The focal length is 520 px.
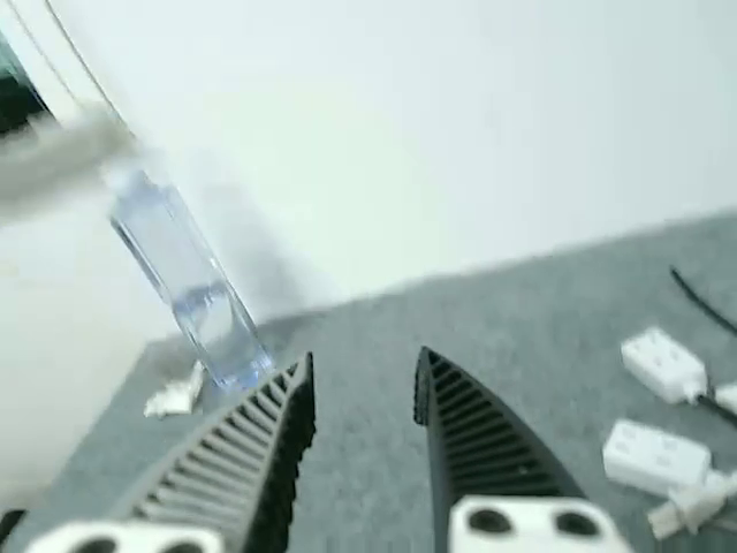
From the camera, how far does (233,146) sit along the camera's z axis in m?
0.499

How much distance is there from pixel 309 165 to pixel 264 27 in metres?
0.125

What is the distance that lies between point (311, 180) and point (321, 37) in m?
0.131

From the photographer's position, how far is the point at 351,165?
503 mm

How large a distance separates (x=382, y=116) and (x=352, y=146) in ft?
0.130

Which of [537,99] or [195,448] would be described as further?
[537,99]

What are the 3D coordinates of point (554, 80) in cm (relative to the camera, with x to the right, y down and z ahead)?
(16.8, -16.4, 44.6)

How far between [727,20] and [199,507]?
20.12 inches

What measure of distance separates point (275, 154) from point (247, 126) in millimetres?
37

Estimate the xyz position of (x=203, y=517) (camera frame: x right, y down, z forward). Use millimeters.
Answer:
(-23, 37, 79)

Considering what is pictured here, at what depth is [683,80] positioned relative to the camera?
0.438m

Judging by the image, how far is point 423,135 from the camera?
0.481 m

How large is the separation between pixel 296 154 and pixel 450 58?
0.163 meters

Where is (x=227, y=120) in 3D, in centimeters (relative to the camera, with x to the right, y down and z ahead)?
(-11.9, -14.1, 48.5)

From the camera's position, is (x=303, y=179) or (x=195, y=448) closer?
(x=195, y=448)

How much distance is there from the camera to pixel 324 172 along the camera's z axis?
20.02 inches

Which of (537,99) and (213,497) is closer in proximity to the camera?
(213,497)

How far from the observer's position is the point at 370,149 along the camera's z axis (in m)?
0.492

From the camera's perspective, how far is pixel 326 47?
0.444 m

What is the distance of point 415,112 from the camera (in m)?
0.470

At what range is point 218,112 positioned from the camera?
0.481 meters
